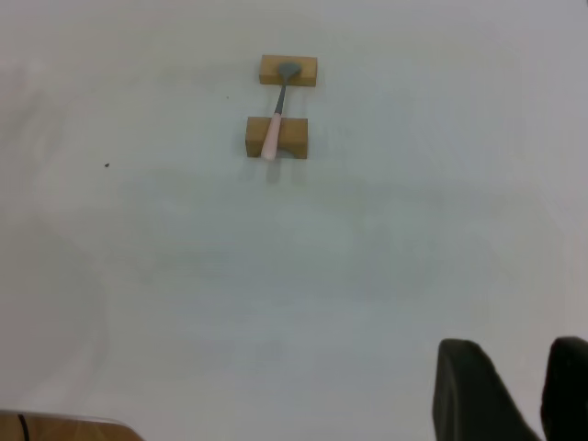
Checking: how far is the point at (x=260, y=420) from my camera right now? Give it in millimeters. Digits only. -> 448
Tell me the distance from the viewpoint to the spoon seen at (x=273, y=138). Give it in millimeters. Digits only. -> 541
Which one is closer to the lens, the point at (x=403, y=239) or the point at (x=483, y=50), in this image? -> point at (x=403, y=239)
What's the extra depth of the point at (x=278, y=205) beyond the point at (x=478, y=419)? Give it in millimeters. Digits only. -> 451
